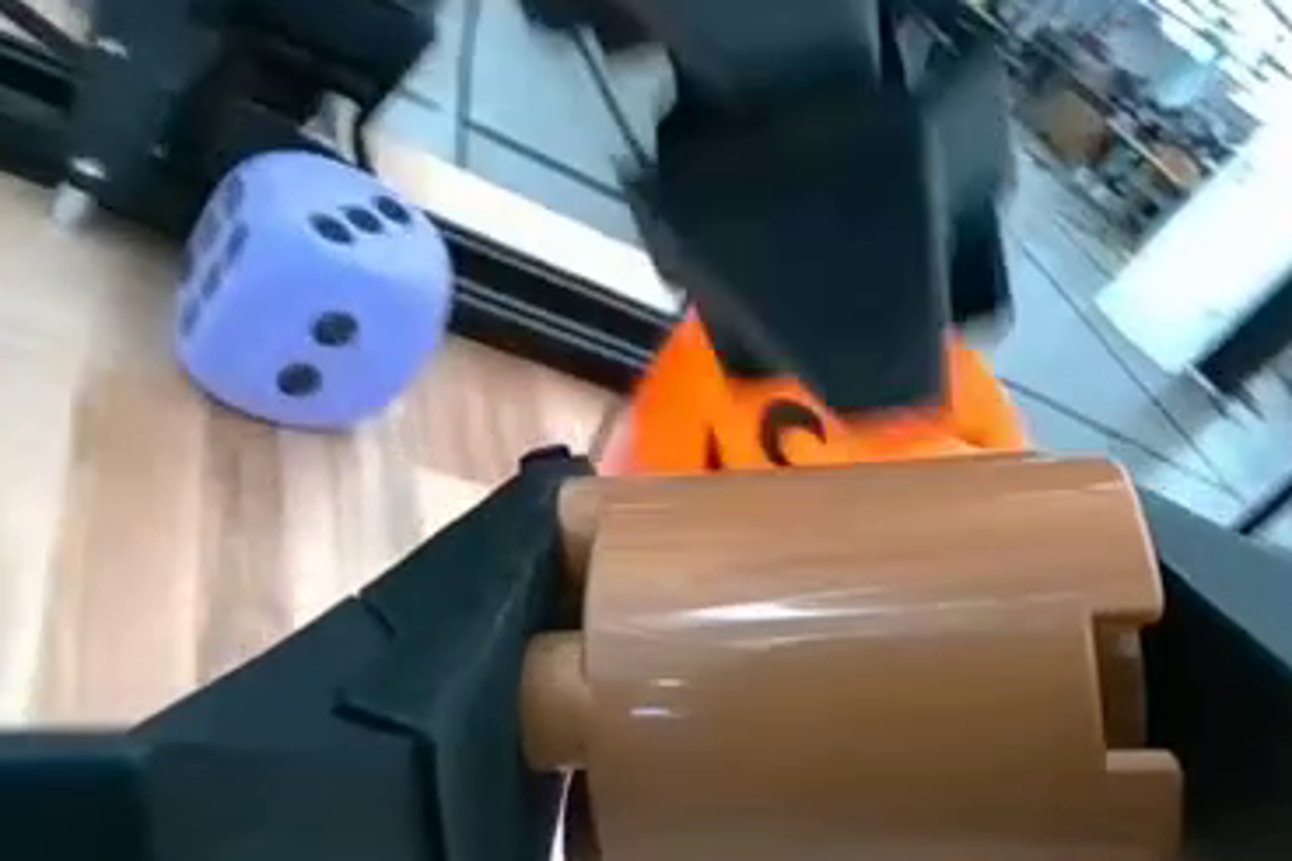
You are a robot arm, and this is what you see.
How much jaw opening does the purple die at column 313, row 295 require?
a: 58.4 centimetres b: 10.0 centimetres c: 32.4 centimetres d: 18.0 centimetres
b
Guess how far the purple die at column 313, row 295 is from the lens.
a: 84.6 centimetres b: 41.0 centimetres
b
